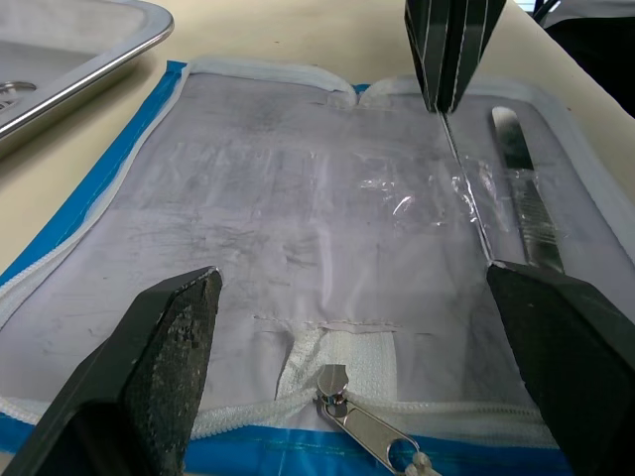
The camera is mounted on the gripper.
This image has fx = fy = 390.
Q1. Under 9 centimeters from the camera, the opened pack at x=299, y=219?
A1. Nope

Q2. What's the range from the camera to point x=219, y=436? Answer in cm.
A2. 8.4 centimeters

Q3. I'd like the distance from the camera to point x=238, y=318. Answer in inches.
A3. 4.2 inches

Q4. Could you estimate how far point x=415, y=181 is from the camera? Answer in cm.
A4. 14.0 centimeters

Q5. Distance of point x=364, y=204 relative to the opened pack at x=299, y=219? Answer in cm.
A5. 2.3 centimeters

